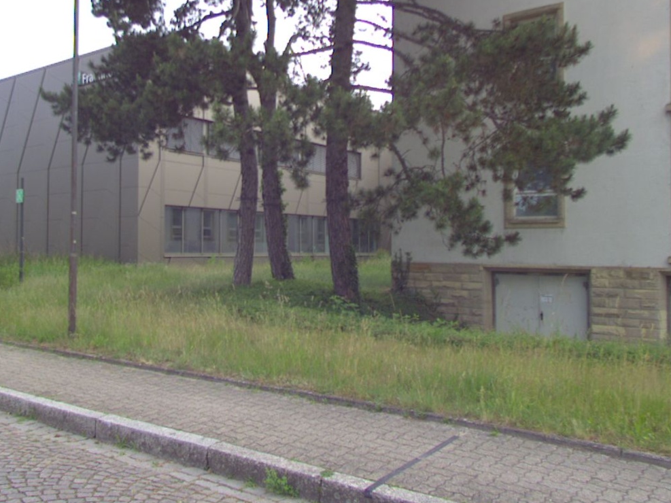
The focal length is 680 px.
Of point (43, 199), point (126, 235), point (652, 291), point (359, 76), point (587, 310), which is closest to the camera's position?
point (359, 76)

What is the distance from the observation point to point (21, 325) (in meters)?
10.2

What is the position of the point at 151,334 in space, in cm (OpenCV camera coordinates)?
(-255, 112, 919)

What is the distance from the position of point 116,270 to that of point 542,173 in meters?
17.4

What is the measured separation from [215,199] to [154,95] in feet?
63.5

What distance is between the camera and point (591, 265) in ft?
59.3

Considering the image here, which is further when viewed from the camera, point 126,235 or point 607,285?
point 126,235

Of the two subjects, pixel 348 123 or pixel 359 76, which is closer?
pixel 348 123

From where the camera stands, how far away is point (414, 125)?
40.1 ft

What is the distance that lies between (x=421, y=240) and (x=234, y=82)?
8894 millimetres

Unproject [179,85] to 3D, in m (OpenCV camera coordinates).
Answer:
(-2.91, -3.02, 12.36)

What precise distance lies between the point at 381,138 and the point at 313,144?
3.72 ft

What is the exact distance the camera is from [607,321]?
17.9 metres

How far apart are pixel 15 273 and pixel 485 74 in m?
16.3

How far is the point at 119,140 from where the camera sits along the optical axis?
14306 millimetres

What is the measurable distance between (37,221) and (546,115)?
24.4 m

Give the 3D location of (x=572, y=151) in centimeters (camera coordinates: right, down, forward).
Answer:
(426, -179, 1304)

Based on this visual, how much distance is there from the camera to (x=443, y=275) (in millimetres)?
20083

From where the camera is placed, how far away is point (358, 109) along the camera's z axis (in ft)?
37.0

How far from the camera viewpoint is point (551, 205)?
13.1 m

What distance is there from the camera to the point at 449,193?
1184cm

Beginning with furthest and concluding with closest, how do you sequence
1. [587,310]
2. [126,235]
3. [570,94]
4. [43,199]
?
[43,199] > [126,235] > [587,310] > [570,94]

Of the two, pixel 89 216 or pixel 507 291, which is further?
pixel 89 216
